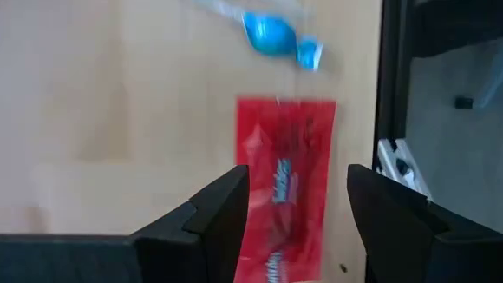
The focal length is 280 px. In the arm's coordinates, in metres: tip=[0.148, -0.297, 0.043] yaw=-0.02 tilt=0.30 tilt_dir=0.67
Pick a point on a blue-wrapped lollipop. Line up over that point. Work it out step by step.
Blue-wrapped lollipop: pixel (279, 35)
Going straight down, the gripper lands at: (272, 148)
Offset right in the image ≈ 0.002 m
Offset up in the image ≈ 0.060 m
Image right, in the arm's axes = (cos(yaw), sin(yaw)) = (cos(-0.02), sin(-0.02)) = (1.000, -0.020)
Image up, in the arm's axes = (-sin(yaw), cos(yaw)) = (0.020, 1.000)
Move = offset right × image right + offset up × image up = 0.002 × (1.000, -0.020) + 0.060 × (0.020, 1.000) = (0.003, 0.060) m
New position = tip + move = (0.148, -0.297) + (0.003, 0.060) = (0.151, -0.237) m
Distance to move = √(0.003² + 0.060²) = 0.060 m
Already lined up (within 0.02 m)? 0.060 ≥ 0.02, so no
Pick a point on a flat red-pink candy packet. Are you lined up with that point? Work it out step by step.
Flat red-pink candy packet: pixel (284, 188)
Going straight down, the gripper lands at: (272, 148)
Offset right in the image ≈ 0.006 m
Offset up in the image ≈ -0.025 m
Image right, in the arm's axes = (cos(yaw), sin(yaw)) = (cos(-0.02), sin(-0.02)) = (1.000, -0.020)
Image up, in the arm's axes = (-sin(yaw), cos(yaw)) = (0.020, 1.000)
Move = offset right × image right + offset up × image up = 0.006 × (1.000, -0.020) + (-0.025) × (0.020, 1.000) = (0.005, -0.025) m
New position = tip + move = (0.148, -0.297) + (0.005, -0.025) = (0.153, -0.322) m
Distance to move = √(0.005² + (-0.025)²) = 0.025 m
Lined up (within 0.02 m)? 0.025 ≥ 0.02, so no
